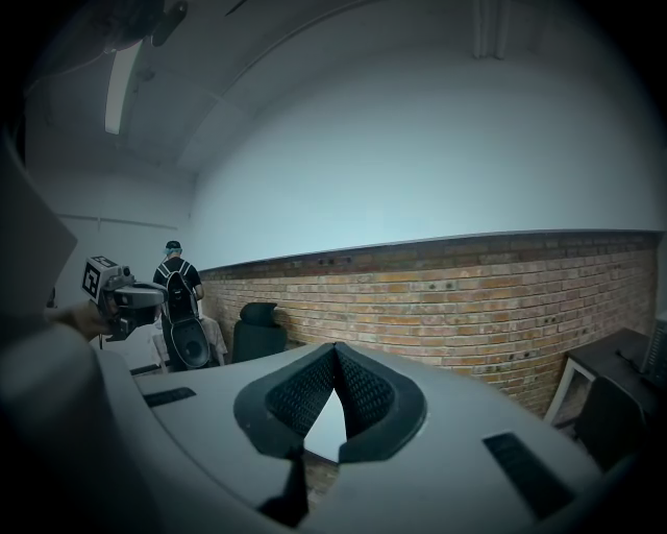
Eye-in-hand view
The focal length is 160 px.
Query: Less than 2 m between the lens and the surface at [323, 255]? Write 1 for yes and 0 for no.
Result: 1
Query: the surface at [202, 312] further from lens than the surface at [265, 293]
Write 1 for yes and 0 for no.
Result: 1
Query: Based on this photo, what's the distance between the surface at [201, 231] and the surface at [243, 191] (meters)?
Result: Roughly 1.12 m.
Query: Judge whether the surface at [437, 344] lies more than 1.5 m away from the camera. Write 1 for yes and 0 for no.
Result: 0
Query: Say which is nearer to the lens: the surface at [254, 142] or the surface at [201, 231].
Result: The surface at [254, 142] is in front.
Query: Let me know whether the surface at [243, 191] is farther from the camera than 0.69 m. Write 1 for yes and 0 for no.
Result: 1
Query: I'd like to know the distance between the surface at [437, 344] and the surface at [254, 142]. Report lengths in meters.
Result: Best guess: 2.19 m.
